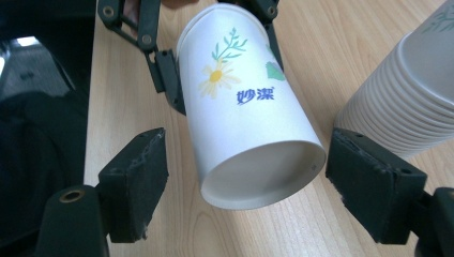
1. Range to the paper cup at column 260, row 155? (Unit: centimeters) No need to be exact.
approx. 9 cm
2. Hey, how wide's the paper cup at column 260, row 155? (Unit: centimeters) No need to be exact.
approx. 5 cm
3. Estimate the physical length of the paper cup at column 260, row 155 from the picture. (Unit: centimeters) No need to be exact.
approx. 10 cm
